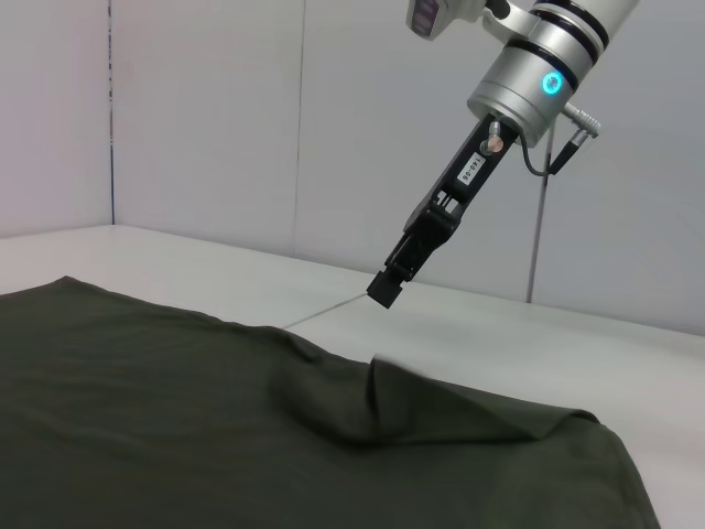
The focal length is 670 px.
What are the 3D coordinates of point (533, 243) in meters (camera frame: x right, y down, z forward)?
(0.249, -0.034, 0.888)

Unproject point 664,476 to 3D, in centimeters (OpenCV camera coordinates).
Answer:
(22.0, 14.3, 46.6)

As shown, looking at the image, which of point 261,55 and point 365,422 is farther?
point 261,55

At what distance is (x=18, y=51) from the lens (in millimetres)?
1011

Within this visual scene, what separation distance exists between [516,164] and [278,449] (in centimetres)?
55.5

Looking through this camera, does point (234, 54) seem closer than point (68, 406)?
No

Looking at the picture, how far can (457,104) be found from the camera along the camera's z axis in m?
0.894

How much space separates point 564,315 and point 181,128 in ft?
2.202

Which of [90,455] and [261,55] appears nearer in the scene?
[90,455]

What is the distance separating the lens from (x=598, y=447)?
18.93 inches

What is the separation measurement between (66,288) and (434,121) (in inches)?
20.21

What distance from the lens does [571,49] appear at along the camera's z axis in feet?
1.672

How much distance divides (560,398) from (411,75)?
50.6 centimetres

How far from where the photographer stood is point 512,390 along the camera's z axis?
0.600 meters

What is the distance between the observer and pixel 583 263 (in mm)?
861

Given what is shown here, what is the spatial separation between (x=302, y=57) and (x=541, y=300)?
484mm

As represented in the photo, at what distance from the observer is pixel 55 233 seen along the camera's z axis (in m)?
1.110

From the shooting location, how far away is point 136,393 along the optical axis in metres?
0.538

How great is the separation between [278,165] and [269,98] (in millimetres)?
101

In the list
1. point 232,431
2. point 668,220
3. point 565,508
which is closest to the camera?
point 565,508

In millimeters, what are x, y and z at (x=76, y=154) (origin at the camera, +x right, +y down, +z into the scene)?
(-446, -190, 1126)

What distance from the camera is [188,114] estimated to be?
3.600 feet

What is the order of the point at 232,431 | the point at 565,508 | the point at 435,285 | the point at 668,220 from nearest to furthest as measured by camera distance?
1. the point at 565,508
2. the point at 232,431
3. the point at 668,220
4. the point at 435,285
